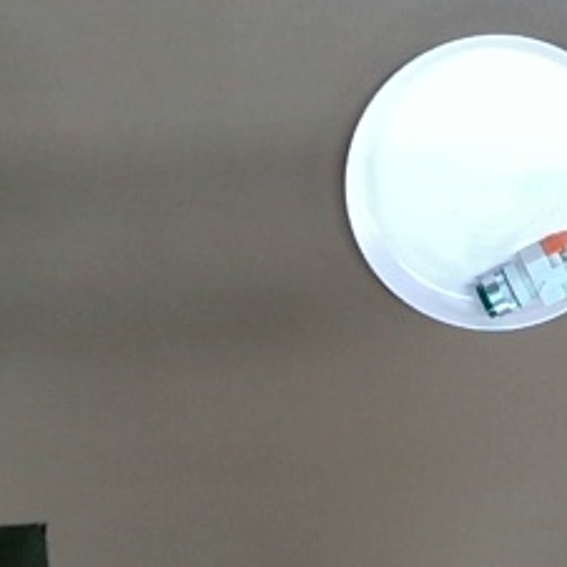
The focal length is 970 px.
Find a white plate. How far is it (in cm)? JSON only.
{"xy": [498, 144], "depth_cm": 60.6}
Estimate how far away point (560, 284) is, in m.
0.595
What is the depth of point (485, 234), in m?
0.616
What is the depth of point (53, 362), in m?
0.639
